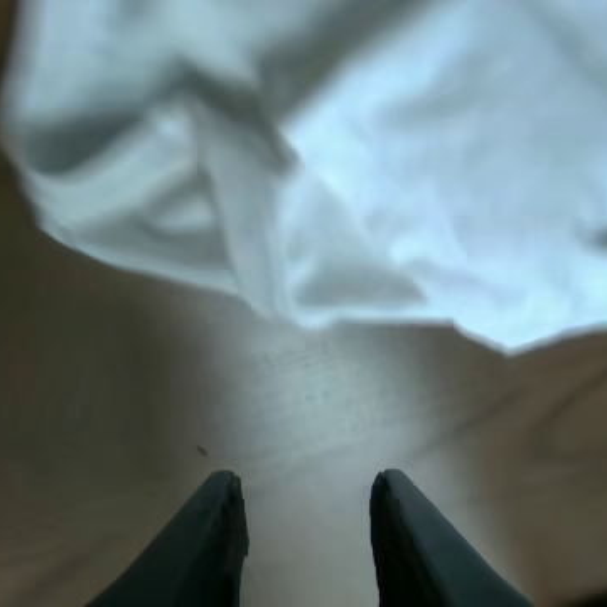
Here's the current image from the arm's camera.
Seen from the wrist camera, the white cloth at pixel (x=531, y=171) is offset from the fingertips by 0.098 metres right.
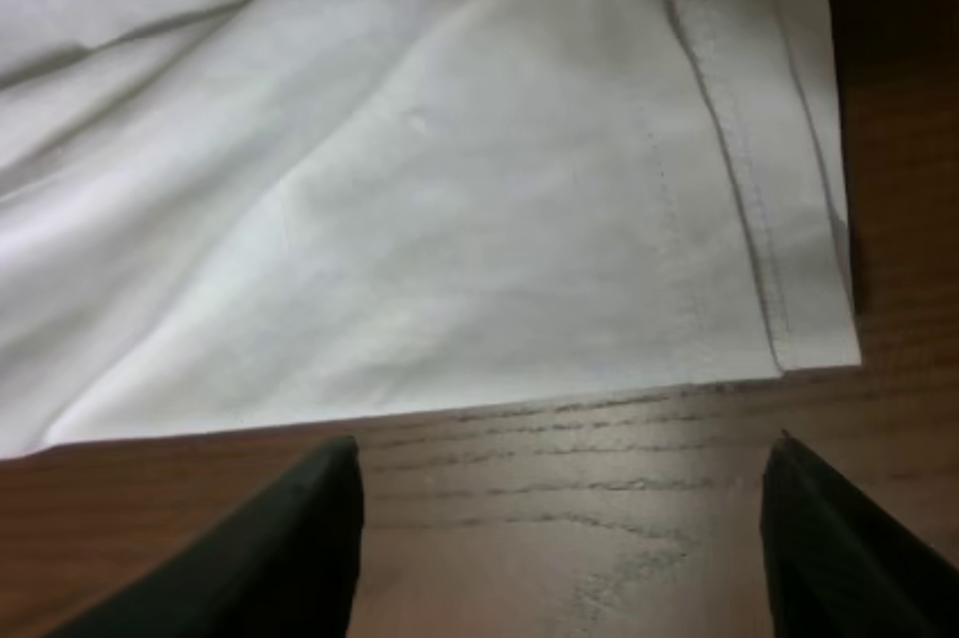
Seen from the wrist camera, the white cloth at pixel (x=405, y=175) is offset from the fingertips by 0.038 metres left.
